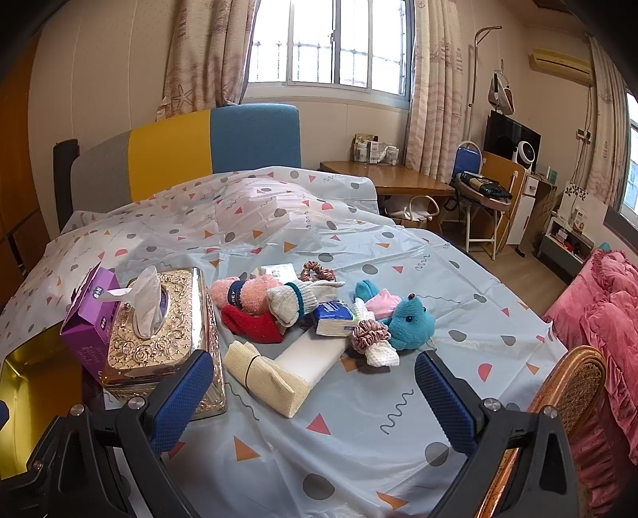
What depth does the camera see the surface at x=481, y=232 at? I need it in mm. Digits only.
1583
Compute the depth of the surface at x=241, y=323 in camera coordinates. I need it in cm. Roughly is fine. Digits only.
32
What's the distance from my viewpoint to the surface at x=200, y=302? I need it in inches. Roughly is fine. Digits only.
10
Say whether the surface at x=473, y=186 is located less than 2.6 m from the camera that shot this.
Yep
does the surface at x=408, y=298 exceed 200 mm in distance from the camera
Yep
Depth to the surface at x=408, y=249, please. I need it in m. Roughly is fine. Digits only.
0.54
